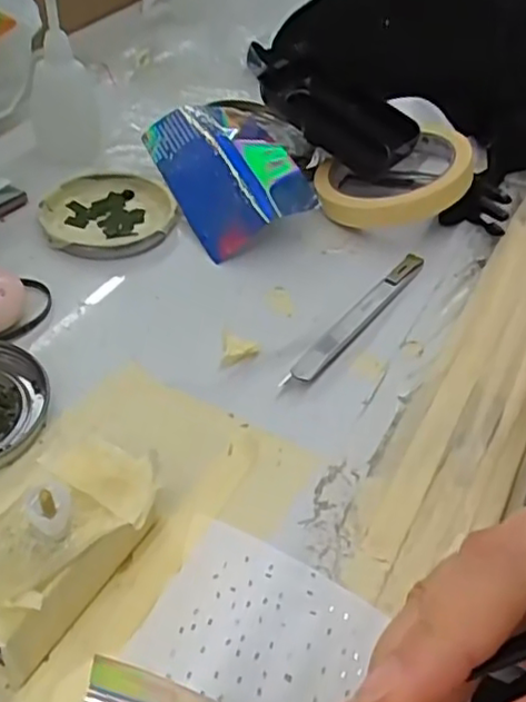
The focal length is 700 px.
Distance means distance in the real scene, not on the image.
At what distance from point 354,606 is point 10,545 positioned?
12.4cm

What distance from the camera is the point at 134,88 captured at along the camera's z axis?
566 mm

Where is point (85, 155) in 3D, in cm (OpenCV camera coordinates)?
(-12.1, -13.3, 47.2)

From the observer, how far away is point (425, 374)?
1.147ft

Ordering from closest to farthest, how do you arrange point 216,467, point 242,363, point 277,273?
point 216,467 → point 242,363 → point 277,273

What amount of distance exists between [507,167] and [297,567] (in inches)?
13.42

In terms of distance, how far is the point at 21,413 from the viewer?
1.032ft

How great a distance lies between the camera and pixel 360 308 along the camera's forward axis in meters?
0.38

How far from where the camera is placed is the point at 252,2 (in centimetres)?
89.4

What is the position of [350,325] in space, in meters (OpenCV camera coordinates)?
(0.046, -0.013, 0.366)

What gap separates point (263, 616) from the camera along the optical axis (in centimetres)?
25.4

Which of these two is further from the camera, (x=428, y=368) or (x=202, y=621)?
(x=428, y=368)

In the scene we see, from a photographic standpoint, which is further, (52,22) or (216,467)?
(52,22)

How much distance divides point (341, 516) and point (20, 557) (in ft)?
0.42

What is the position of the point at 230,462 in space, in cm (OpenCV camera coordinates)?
(-1.4, 4.9, 30.5)

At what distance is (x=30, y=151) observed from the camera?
0.47 metres

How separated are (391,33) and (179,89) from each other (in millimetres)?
175

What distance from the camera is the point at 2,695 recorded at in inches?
9.02

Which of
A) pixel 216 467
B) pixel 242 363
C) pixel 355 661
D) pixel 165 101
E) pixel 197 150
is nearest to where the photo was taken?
pixel 355 661

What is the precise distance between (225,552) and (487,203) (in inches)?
11.22

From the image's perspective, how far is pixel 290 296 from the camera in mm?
385

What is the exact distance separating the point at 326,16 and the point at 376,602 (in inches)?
19.21

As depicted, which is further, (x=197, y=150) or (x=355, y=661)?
(x=197, y=150)
